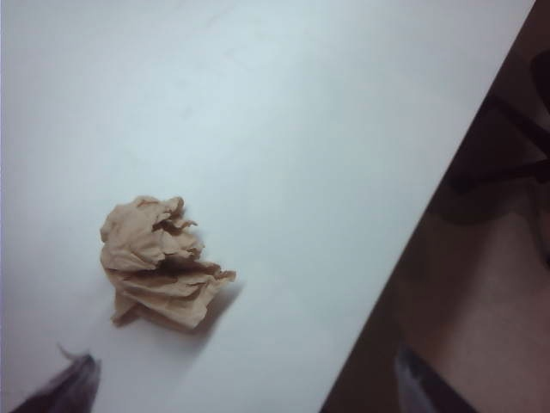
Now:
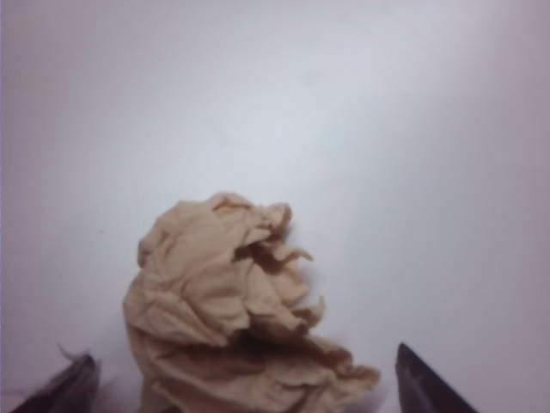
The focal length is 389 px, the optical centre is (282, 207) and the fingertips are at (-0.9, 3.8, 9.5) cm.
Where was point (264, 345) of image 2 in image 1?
[176, 270]
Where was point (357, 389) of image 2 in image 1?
[224, 281]
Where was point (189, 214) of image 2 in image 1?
[124, 211]
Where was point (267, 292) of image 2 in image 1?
[173, 243]
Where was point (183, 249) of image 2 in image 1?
[125, 229]
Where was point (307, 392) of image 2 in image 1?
[200, 286]
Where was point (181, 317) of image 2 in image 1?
[131, 259]
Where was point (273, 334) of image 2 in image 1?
[178, 261]
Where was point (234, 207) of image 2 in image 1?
[148, 204]
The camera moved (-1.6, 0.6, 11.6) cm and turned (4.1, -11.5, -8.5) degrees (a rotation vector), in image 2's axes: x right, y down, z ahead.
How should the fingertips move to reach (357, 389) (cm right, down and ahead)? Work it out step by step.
Same point in image 1: (224, 281)
Lens distortion: small
Corrected for the turn = (224, 281) rotated by (-4.1, 11.5, 8.5) degrees = (290, 305)
Parallax in y = 305 - 389 = -84 px
Pixels from centre = 305 - 207 = 98 px
Depth = (focal length * move down - pixels from centre * move ahead) / parallax = (389 * 0.6 - 98 * 11.6) / (-84) = (233.4 - 1136.8) / (-84) = -903.4 / (-84) = 10.8 cm
Right of the camera = (x - centre x) * depth / focal length = (357 - 282) * 10.8 / 389 = 2.1 cm
Down from the camera = (y - centre y) * depth / focal length = (389 - 207) * 10.8 / 389 = 5.1 cm
Offset = (right, down, depth) - fingertips = (2.1, 5.1, 10.8) - (-0.9, 3.8, 9.5) = (3.0, 1.3, 1.3) cm
Is that point where the fingertips would close? maybe
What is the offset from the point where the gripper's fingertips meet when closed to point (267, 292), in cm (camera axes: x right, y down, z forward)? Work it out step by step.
Same point in image 1: (173, 243)
Lens distortion: small, but the parallax is too slight for a reliable depth
Estimated depth: about 10.4 cm
Right of the camera = (x - centre x) * depth / focal length = (267 - 282) * 10.4 / 389 = -0.4 cm
Down from the camera = (y - centre y) * depth / focal length = (292 - 207) * 10.4 / 389 = 2.3 cm
Offset = (right, down, depth) - fingertips = (-0.4, 2.3, 10.4) - (-0.9, 3.8, 9.5) = (0.5, -1.5, 0.9) cm
Is that point where the fingertips would close? no
